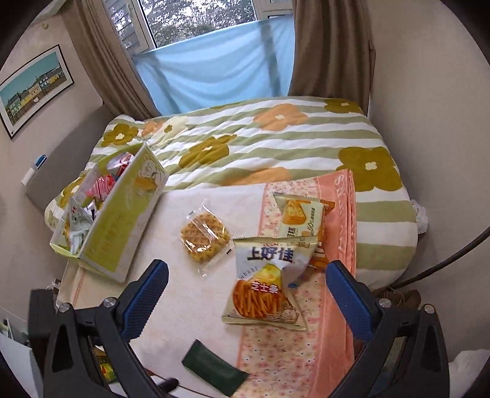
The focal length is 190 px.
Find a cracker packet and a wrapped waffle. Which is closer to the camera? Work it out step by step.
Cracker packet: at (302, 214), depth ≈ 26.9 cm
Wrapped waffle: at (205, 237), depth ≈ 32.3 cm
Depths: 26.9 < 32.3
Closer: cracker packet
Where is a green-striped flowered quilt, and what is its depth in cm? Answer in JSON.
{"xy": [275, 137], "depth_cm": 81.2}
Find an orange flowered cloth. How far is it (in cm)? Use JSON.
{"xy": [306, 346], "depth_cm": 19.9}
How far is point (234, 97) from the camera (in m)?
1.368
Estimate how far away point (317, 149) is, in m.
0.701
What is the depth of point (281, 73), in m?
1.160
